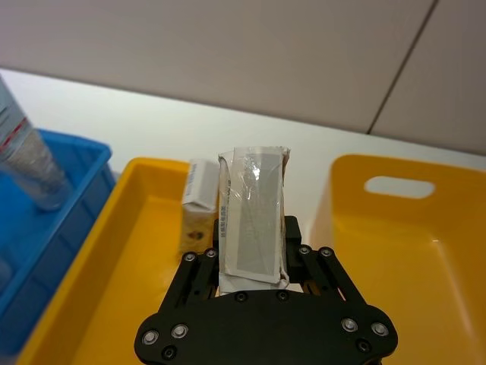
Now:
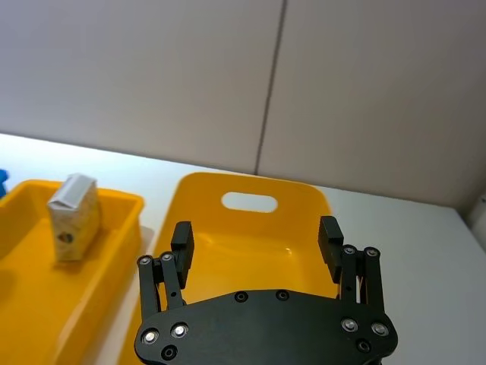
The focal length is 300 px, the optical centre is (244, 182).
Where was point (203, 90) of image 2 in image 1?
[330, 31]
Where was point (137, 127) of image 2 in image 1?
[234, 77]
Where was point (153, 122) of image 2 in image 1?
[254, 71]
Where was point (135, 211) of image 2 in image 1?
hidden
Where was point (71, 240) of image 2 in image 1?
[200, 237]
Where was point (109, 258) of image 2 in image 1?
hidden
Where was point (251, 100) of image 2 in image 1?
[394, 43]
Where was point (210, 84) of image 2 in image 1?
[343, 21]
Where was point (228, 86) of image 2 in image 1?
[367, 24]
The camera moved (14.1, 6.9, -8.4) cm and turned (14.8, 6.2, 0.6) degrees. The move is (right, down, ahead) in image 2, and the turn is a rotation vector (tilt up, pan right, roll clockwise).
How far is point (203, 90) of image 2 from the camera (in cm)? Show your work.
In image 1: (330, 31)
Lens distortion: small
Without the rotation = (330, 31) rotated by (-14.8, -6.2, -0.6) degrees = (289, 120)
Disparity in x = 289 - 203 = 86 px
Pixels from centre = 289 - 244 = 45 px
Depth = (focal length · move right - pixels from centre · move ahead) / disparity = (300 · 14.1 - 45 · (-8.4)) / 86 = (4230 - (-378)) / 86 = 4608 / 86 = 53.6 cm
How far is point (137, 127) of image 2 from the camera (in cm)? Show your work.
In image 1: (234, 77)
Lens distortion: small
Without the rotation = (234, 77) rotated by (-14.8, -6.2, -0.6) degrees = (202, 158)
Disparity in x = 202 - 137 = 65 px
Pixels from centre = 202 - 244 = -42 px
Depth = (focal length · move right - pixels from centre · move ahead) / disparity = (300 · 14.1 - (-42) · (-8.4)) / 65 = (4230 - 352.8) / 65 = 3877.2 / 65 = 59.6 cm
